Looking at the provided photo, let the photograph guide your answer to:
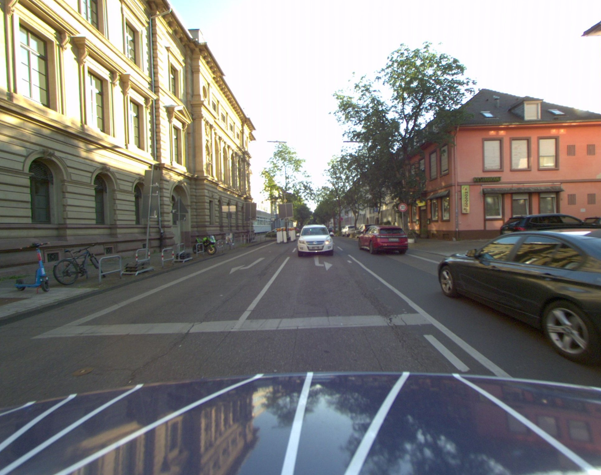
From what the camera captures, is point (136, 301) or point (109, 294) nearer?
point (136, 301)

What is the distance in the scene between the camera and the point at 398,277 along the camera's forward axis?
8.87 meters

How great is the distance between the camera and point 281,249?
20.7 meters

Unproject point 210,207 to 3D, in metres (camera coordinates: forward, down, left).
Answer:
(24.46, -2.54, 7.65)

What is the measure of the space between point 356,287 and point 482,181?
1787 centimetres

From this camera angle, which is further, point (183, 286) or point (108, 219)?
point (108, 219)

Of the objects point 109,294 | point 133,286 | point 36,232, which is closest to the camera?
point 109,294

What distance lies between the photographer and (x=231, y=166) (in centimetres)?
3294

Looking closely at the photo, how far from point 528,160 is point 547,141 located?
76.7 inches

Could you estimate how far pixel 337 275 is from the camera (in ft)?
30.7

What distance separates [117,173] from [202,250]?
19.4ft

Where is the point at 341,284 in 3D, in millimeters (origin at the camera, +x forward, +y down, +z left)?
(8044, 1332, -1175)

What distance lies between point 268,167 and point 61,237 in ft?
112

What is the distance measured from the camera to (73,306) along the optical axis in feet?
22.4

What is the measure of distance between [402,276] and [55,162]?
13.9 m

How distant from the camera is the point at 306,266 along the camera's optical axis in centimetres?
1202

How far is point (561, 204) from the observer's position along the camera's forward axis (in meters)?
19.9

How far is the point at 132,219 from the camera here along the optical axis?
16180 mm

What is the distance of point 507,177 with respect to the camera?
20029 mm

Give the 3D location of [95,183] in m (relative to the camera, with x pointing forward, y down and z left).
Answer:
(14.42, -2.71, 10.14)

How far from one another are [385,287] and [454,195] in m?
16.3

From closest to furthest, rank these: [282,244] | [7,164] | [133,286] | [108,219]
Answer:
1. [133,286]
2. [7,164]
3. [108,219]
4. [282,244]

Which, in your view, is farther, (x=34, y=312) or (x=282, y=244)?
(x=282, y=244)
